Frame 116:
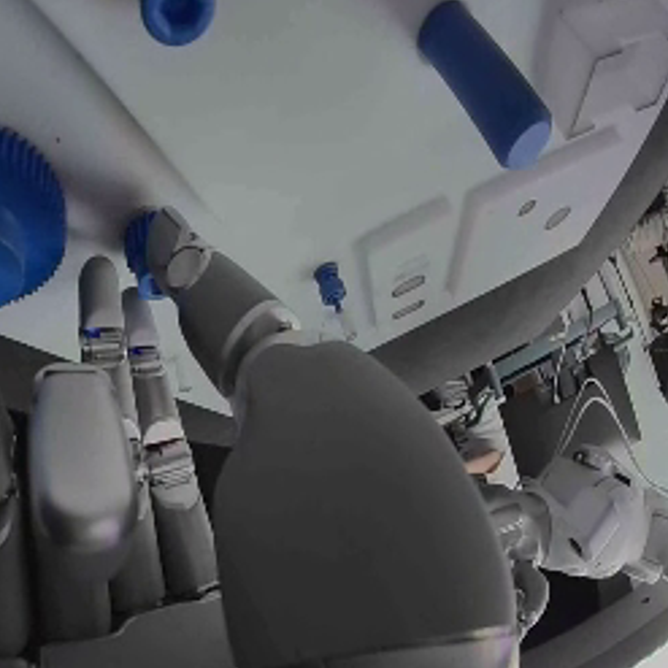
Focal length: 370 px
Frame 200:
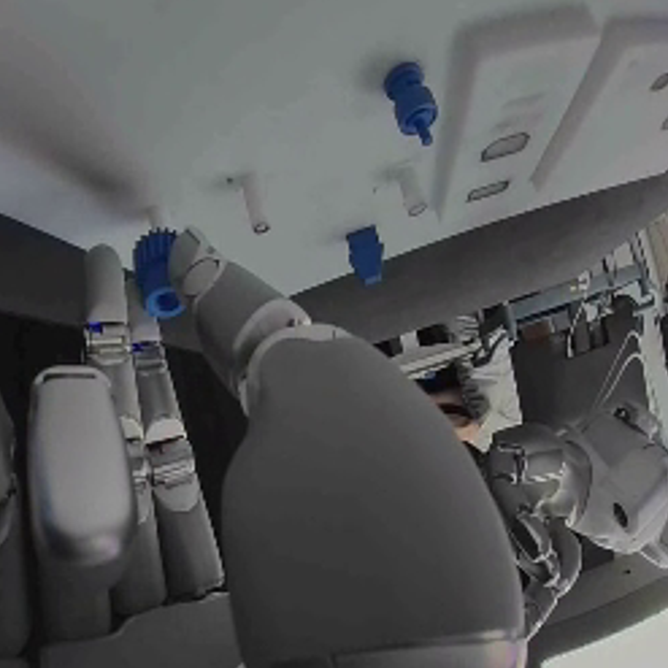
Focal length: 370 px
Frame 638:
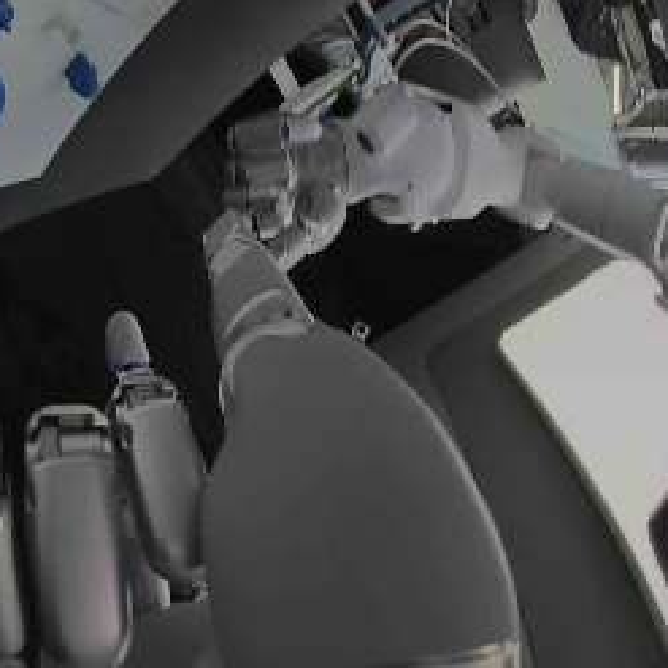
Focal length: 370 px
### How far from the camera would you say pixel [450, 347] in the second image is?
161.0 centimetres.

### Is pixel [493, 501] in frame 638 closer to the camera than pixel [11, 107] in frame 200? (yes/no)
No.

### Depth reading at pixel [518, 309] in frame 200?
128.4 centimetres.

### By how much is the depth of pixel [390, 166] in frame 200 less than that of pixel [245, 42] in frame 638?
25.3 centimetres.

